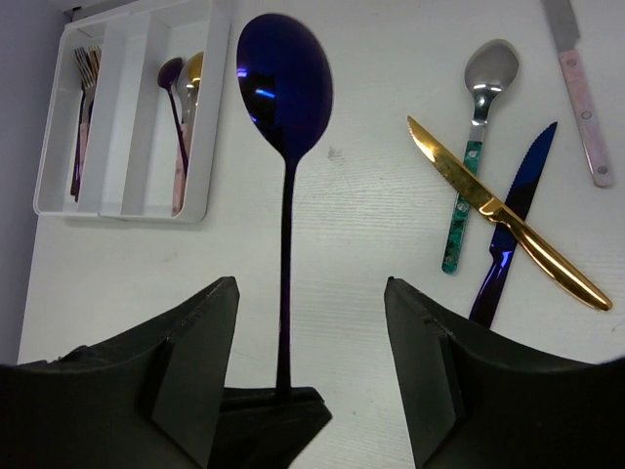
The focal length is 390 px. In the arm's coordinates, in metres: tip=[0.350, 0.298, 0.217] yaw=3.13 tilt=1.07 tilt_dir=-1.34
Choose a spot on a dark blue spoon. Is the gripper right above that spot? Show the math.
Dark blue spoon: at (284, 98)
Spot straight below the gripper: (411, 292)
Error right in the image ≈ -0.002 m
Error up in the image ≈ 0.070 m
Image right, in the arm's axes = (cos(yaw), sin(yaw)) = (cos(3.13), sin(3.13)) = (-1.000, 0.012)
Image up, in the arm's axes = (-sin(yaw), cos(yaw)) = (-0.012, -1.000)
Move = error right × image right + error up × image up = -0.002 × (-1.000, 0.012) + 0.070 × (-0.012, -1.000) = (0.001, -0.070) m
Goal = tip + move = (0.350, 0.298) + (0.001, -0.070) = (0.351, 0.228) m
Length of the move = √(0.001² + (-0.070)²) = 0.070 m
Lined up (within 0.02 m)? 0.070 ≥ 0.02, so no
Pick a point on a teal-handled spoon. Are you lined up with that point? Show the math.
Teal-handled spoon: at (479, 127)
Spot straight below the gripper: (411, 292)
Error right in the image ≈ 0.064 m
Error up in the image ≈ 0.140 m
Image right, in the arm's axes = (cos(yaw), sin(yaw)) = (cos(3.13), sin(3.13)) = (-1.000, 0.012)
Image up, in the arm's axes = (-sin(yaw), cos(yaw)) = (-0.012, -1.000)
Move = error right × image right + error up × image up = 0.064 × (-1.000, 0.012) + 0.140 × (-0.012, -1.000) = (-0.066, -0.139) m
Goal = tip + move = (0.350, 0.298) + (-0.066, -0.139) = (0.284, 0.159) m
Length of the move = √((-0.066)² + (-0.139)²) = 0.154 m
Lined up (within 0.02 m)? 0.154 ≥ 0.02, so no
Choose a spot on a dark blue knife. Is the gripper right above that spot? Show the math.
Dark blue knife: at (532, 166)
Spot straight below the gripper: (411, 292)
Error right in the image ≈ 0.103 m
Error up in the image ≈ 0.100 m
Image right, in the arm's axes = (cos(yaw), sin(yaw)) = (cos(3.13), sin(3.13)) = (-1.000, 0.012)
Image up, in the arm's axes = (-sin(yaw), cos(yaw)) = (-0.012, -1.000)
Move = error right × image right + error up × image up = 0.103 × (-1.000, 0.012) + 0.100 × (-0.012, -1.000) = (-0.104, -0.099) m
Goal = tip + move = (0.350, 0.298) + (-0.104, -0.099) = (0.246, 0.199) m
Length of the move = √((-0.104)² + (-0.099)²) = 0.144 m
Lined up (within 0.02 m)? 0.144 ≥ 0.02, so no
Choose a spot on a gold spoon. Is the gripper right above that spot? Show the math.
Gold spoon: at (196, 67)
Spot straight below the gripper: (411, 292)
Error right in the image ≈ -0.231 m
Error up in the image ≈ 0.262 m
Image right, in the arm's axes = (cos(yaw), sin(yaw)) = (cos(3.13), sin(3.13)) = (-1.000, 0.012)
Image up, in the arm's axes = (-sin(yaw), cos(yaw)) = (-0.012, -1.000)
Move = error right × image right + error up × image up = -0.231 × (-1.000, 0.012) + 0.262 × (-0.012, -1.000) = (0.228, -0.265) m
Goal = tip + move = (0.350, 0.298) + (0.228, -0.265) = (0.578, 0.033) m
Length of the move = √(0.228² + (-0.265)²) = 0.350 m
Lined up (within 0.02 m)? 0.350 ≥ 0.02, so no
